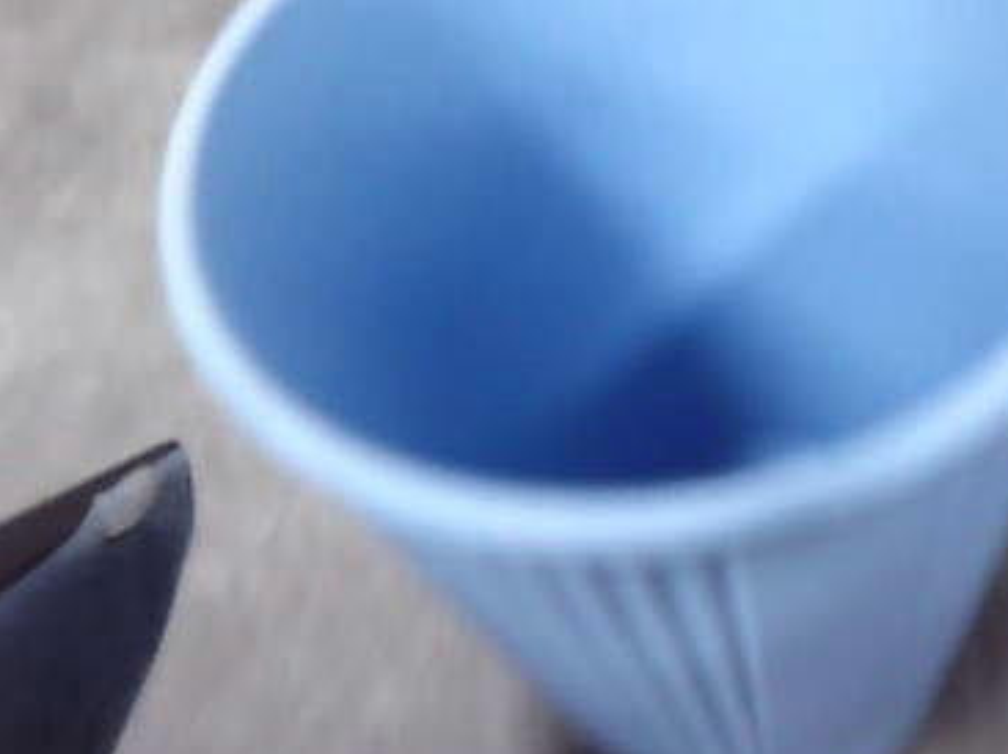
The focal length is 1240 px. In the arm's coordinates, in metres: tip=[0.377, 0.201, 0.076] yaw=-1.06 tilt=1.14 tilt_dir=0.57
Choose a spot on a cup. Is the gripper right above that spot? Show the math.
Cup: at (667, 268)
Where the gripper would land: (676, 706)
Gap right in the image ≈ 0.003 m
Gap up in the image ≈ 0.035 m
Image right, in the arm's axes = (cos(yaw), sin(yaw)) = (cos(-1.06), sin(-1.06)) = (0.489, -0.872)
Image up, in the arm's axes = (-sin(yaw), cos(yaw)) = (0.872, 0.489)
Move = gap right * image right + gap up * image up = 0.003 * (0.489, -0.872) + 0.035 * (0.872, 0.489) = (0.032, 0.014) m
Target = tip + move = (0.377, 0.201) + (0.032, 0.014) = (0.409, 0.215) m
Length of the move = sqrt(0.032^2 + 0.014^2) = 0.035 m
Lined up (within 0.02 m)? 0.035 >= 0.02, so no
